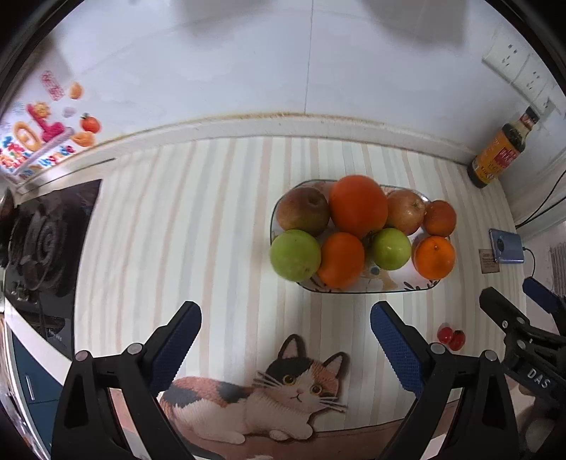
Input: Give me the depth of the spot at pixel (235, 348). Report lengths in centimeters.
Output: around 25.2 cm
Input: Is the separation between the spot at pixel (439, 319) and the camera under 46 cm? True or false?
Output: true
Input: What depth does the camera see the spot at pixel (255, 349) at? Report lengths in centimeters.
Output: around 25.2 cm
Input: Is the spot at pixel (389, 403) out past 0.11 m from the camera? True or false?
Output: true
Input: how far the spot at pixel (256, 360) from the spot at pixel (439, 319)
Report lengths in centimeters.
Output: around 27.9 cm
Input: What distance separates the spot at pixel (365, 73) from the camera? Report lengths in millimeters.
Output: around 228 mm
